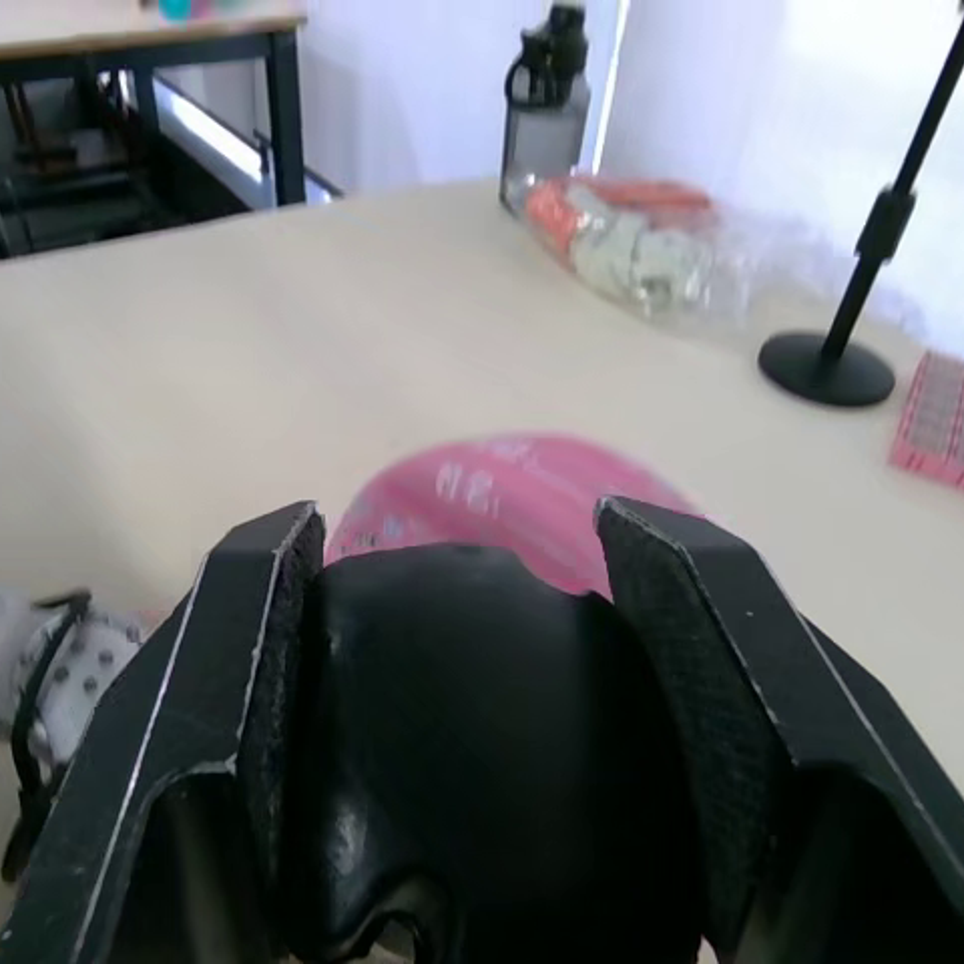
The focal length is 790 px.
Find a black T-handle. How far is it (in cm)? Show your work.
Location: (476, 752)
Endpoints: (296, 754), (679, 754)
Size in the image = 679 - 296 = 383 px
Physical size ≈ 3.4 cm
Depth = focal length · physical size / size in the image = 790 · 3.4 / 383 = 7.0 cm
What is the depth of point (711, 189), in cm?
92.2
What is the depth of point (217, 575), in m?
0.074
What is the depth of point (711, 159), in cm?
91.2
